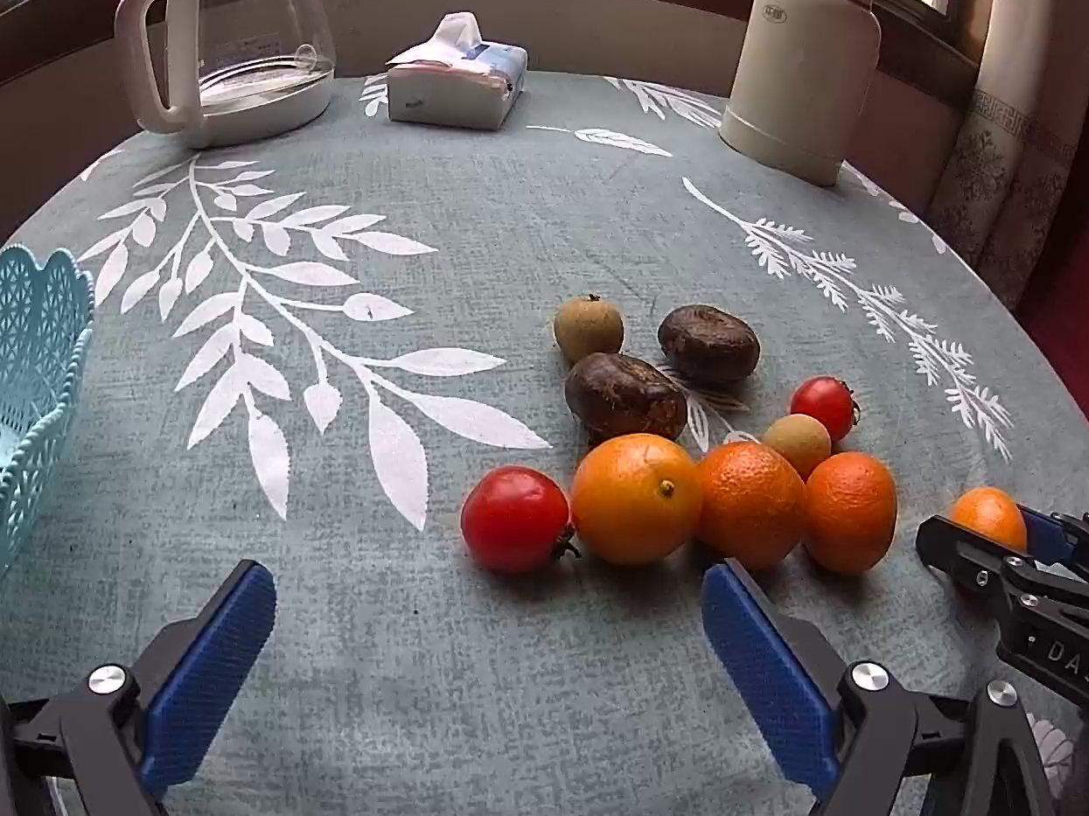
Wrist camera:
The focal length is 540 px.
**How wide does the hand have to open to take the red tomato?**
3.0 centimeters.

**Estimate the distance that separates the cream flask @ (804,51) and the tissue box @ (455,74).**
29.4 centimeters.

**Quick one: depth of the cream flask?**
31.2 centimeters.

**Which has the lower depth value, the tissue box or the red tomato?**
The red tomato.

